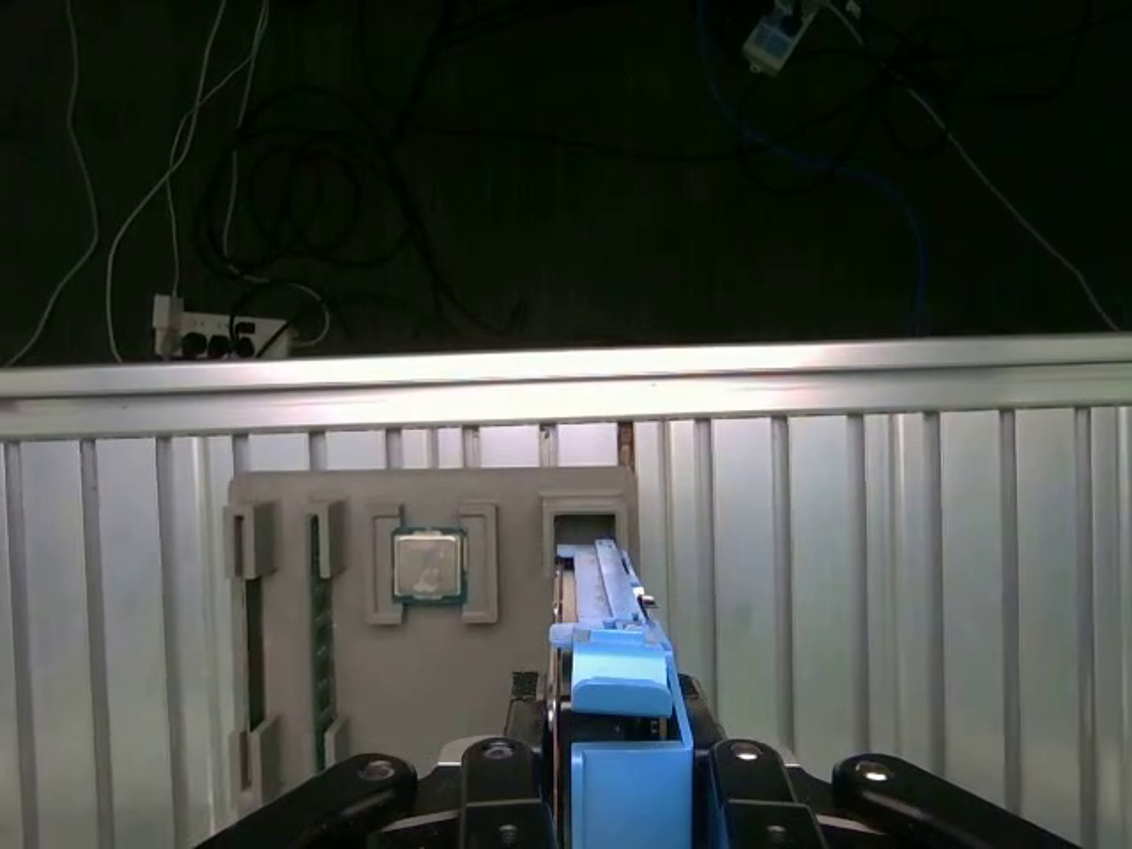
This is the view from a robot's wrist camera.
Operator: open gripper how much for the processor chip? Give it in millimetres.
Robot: 35 millimetres.
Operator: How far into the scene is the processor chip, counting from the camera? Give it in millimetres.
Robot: 342 millimetres.
